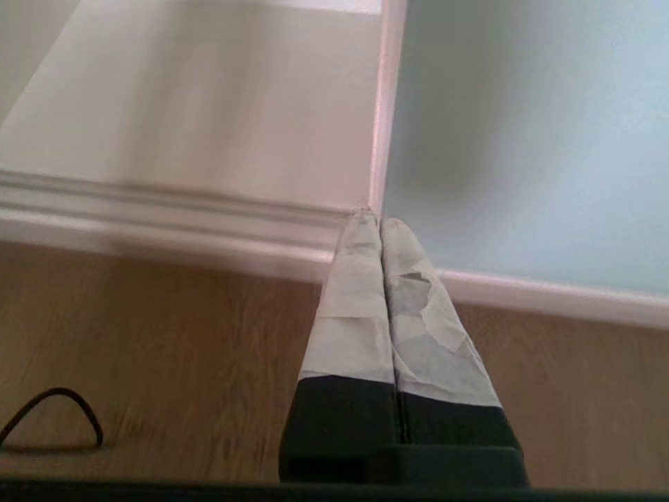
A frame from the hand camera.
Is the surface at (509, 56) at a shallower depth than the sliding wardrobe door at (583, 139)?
Yes

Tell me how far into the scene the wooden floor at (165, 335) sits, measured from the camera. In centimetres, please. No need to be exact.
69

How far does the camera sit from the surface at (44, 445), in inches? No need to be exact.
25

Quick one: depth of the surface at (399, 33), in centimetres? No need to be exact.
32

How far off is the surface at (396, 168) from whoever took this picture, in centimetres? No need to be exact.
46

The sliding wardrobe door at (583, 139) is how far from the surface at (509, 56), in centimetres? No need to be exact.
12

